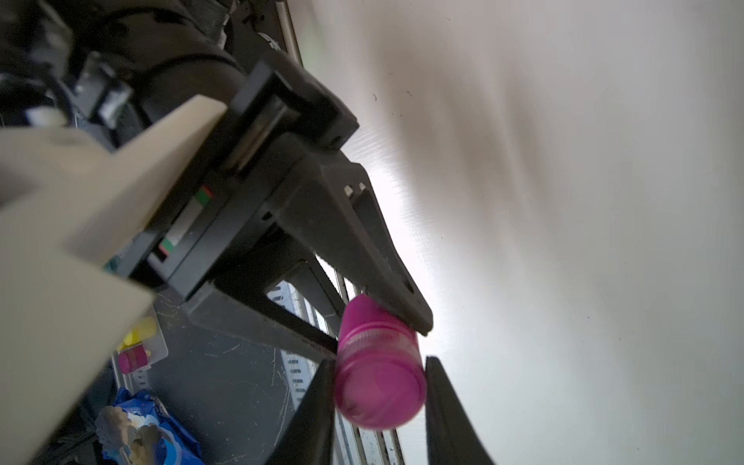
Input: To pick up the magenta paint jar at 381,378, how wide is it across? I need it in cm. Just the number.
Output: 2.9
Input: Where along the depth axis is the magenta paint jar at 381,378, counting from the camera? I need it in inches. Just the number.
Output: 3.4
